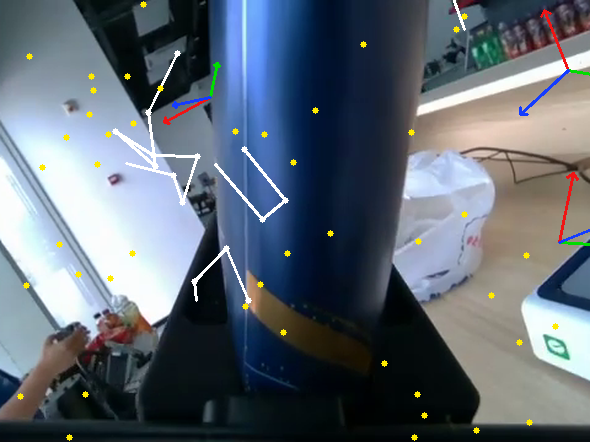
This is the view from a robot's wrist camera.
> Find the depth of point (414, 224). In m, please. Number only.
0.6
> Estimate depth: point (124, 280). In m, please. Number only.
3.7
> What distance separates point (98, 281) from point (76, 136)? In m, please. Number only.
1.4
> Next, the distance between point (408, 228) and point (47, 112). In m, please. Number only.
3.7
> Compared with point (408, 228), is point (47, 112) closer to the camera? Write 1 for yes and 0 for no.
0
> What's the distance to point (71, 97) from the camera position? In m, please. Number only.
3.3
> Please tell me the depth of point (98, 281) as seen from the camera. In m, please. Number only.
3.6
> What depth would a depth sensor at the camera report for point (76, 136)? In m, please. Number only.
3.4
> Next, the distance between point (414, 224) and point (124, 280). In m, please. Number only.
3.6
